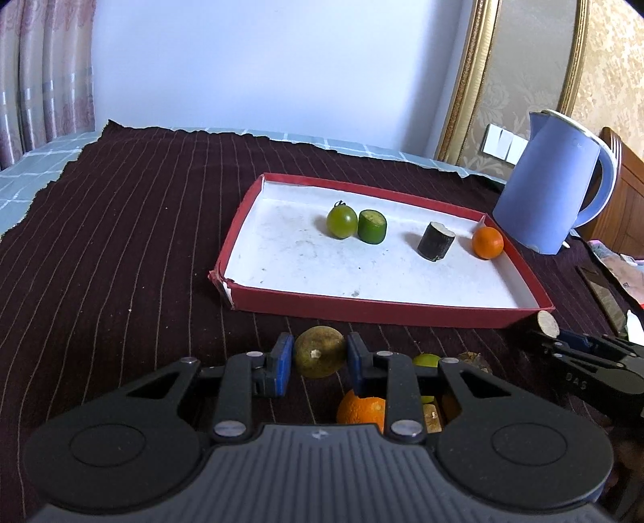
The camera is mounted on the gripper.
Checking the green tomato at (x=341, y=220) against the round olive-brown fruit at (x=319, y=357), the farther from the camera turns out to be the green tomato.
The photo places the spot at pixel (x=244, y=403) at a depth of 71 mm.
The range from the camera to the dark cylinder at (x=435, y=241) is 306 mm.
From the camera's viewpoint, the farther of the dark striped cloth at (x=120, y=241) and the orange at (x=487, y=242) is the orange.
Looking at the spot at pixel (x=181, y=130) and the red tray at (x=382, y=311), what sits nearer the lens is the red tray at (x=382, y=311).
